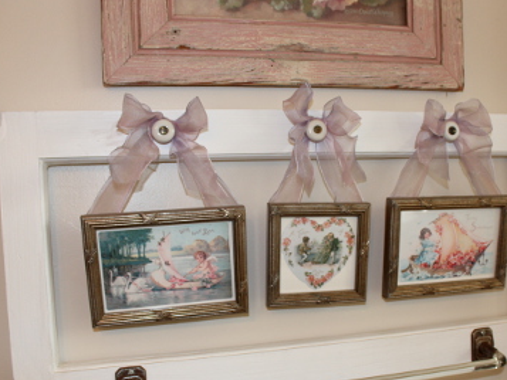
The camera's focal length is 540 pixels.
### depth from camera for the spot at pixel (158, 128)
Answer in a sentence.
The spot at pixel (158, 128) appears at a camera distance of 63.4 cm.

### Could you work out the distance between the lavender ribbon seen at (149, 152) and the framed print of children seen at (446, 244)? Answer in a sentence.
As the crow flies, the lavender ribbon seen at (149, 152) to the framed print of children seen at (446, 244) is 40.2 cm.

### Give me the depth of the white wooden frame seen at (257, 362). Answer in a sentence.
Looking through the camera, the white wooden frame seen at (257, 362) is about 68.8 cm away.

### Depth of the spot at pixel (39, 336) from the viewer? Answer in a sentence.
The depth of the spot at pixel (39, 336) is 63.3 cm.

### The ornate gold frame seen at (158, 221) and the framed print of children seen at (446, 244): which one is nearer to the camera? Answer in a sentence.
Looking at the ornate gold frame seen at (158, 221) and the framed print of children seen at (446, 244), the camera sits closer to the ornate gold frame.

